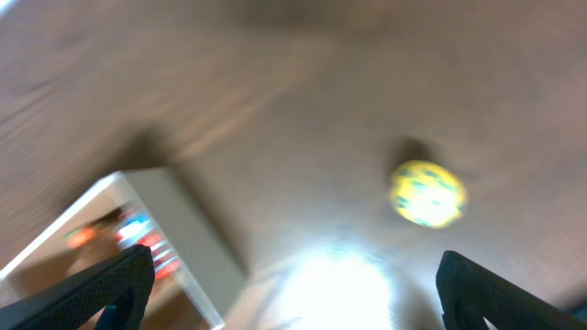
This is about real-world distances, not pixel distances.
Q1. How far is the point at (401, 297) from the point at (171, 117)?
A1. 14.4 inches

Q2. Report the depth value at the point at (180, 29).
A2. 15.1 inches

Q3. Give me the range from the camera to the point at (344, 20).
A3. 13.8 inches

